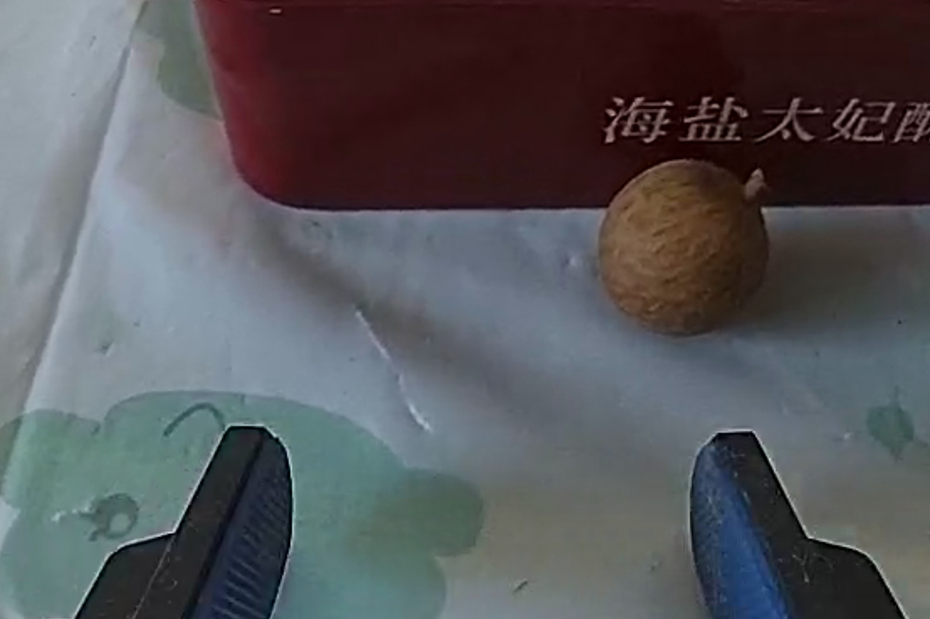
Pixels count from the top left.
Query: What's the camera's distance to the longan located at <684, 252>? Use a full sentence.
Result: The distance from the camera to the longan located at <684, 252> is 13.6 centimeters.
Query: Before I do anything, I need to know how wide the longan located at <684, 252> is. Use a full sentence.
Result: The breadth of the longan located at <684, 252> is about 2.4 centimeters.
